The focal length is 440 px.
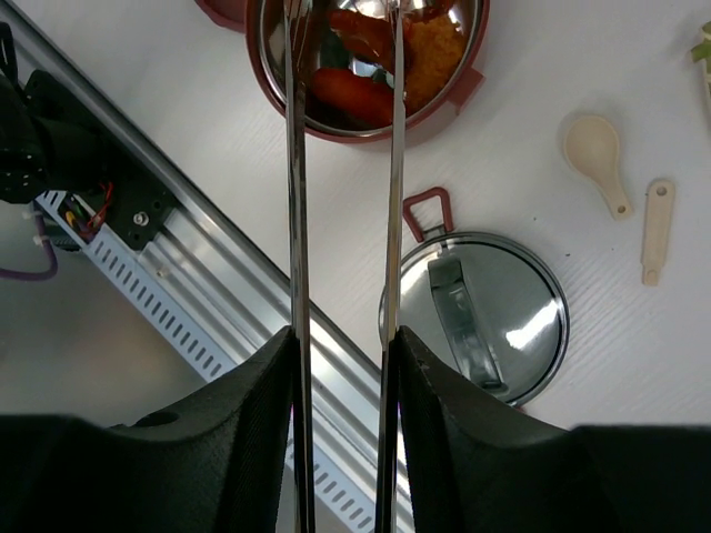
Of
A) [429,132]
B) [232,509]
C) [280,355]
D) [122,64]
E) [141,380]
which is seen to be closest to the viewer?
[232,509]

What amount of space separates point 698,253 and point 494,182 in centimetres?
14.4

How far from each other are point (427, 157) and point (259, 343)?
223mm

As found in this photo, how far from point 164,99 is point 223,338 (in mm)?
228

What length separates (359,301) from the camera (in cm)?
36.9

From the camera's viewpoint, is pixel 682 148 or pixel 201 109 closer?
pixel 682 148

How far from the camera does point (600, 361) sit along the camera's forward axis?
0.322 m

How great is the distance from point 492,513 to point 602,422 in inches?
13.16

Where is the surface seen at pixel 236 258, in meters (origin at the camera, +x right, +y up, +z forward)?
(-0.109, 0.011, 0.398)

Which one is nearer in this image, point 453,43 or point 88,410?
point 453,43

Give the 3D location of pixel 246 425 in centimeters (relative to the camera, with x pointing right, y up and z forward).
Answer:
(-1.8, -2.6, 7.2)

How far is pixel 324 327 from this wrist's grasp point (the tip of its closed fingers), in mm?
238

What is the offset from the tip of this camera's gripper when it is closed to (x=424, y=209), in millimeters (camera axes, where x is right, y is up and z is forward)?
(58, 68, 193)

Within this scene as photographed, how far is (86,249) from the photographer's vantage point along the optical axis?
44.7cm

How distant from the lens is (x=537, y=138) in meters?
0.312

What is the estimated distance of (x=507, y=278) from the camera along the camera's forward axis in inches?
12.71

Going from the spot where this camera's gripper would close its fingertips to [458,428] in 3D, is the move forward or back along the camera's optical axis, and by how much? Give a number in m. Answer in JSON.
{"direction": "back", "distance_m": 0.083}

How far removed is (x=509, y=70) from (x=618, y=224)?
13.5 cm

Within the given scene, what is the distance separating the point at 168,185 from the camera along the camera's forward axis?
16.01 inches

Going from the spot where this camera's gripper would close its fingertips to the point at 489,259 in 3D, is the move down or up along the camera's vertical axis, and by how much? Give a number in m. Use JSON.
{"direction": "up", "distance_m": 0.028}

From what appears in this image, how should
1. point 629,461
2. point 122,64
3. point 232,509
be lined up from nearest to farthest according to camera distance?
point 629,461, point 232,509, point 122,64

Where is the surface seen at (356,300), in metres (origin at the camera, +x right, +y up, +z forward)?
(0.001, -0.026, 0.370)

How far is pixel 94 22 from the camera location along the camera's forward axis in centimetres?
40.7

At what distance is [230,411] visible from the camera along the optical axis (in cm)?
7.5

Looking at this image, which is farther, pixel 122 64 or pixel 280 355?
pixel 122 64

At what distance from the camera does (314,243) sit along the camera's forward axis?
1.228ft

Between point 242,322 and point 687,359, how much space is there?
1.164ft
